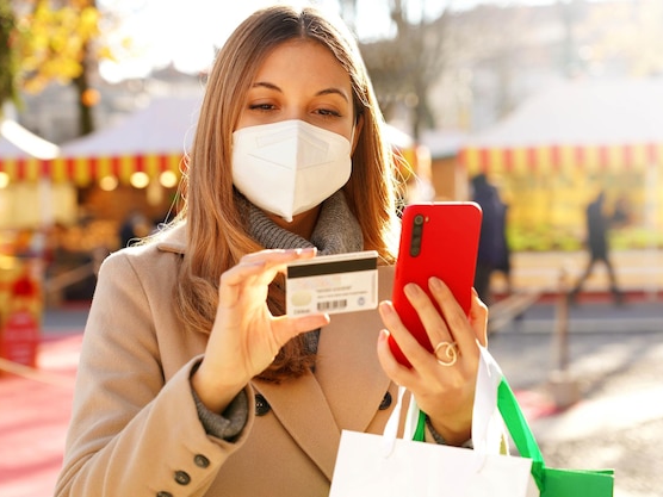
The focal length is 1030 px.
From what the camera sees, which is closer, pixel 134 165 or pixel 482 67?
pixel 134 165

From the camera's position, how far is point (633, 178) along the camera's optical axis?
19.0 metres

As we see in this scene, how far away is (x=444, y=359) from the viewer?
163cm

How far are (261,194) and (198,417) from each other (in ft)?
2.11

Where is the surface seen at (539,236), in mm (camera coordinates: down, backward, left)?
(-219, -18981, -3825)

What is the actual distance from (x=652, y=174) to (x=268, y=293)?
17.3 meters

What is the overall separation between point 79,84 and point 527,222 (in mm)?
10708

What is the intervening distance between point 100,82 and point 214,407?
39982mm

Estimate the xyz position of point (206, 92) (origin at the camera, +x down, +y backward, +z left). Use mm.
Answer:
(-324, -2145, 258)

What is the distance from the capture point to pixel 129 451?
5.52 feet

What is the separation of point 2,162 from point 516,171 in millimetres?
9180

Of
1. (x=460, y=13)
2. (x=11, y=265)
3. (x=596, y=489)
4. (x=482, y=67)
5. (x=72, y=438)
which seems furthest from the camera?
(x=482, y=67)

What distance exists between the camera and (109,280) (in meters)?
2.01

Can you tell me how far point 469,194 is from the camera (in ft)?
57.0

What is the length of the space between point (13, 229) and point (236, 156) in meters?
21.0

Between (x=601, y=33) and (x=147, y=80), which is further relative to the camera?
(x=147, y=80)

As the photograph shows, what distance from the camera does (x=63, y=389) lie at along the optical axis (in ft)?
31.8

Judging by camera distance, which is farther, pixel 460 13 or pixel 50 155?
pixel 460 13

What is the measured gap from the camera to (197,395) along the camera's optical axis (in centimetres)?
163

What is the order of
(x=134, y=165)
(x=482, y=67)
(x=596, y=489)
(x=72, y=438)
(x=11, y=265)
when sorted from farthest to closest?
(x=482, y=67)
(x=134, y=165)
(x=11, y=265)
(x=72, y=438)
(x=596, y=489)

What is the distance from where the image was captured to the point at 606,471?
155cm

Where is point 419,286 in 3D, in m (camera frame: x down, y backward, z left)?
(0.06, -1.62, -0.14)

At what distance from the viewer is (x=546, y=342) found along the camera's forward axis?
12.6 metres
